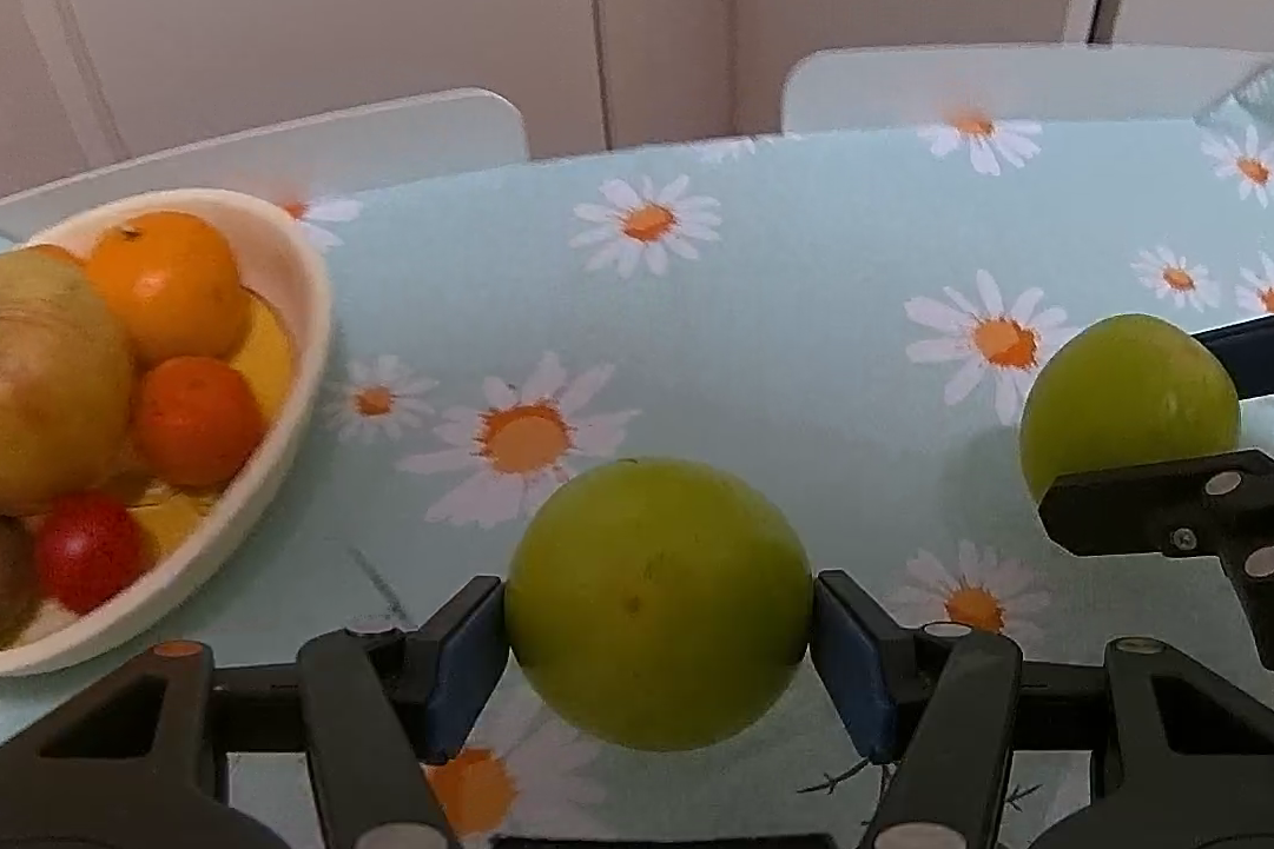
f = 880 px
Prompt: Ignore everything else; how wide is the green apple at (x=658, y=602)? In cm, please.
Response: Looks like 4.8 cm.

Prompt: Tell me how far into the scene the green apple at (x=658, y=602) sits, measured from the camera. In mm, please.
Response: Roughly 123 mm from the viewpoint.

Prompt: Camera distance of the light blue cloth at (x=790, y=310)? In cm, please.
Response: 28.3 cm from the camera.

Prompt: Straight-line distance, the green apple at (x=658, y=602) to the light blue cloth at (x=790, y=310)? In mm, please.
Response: Roughly 175 mm in a straight line.

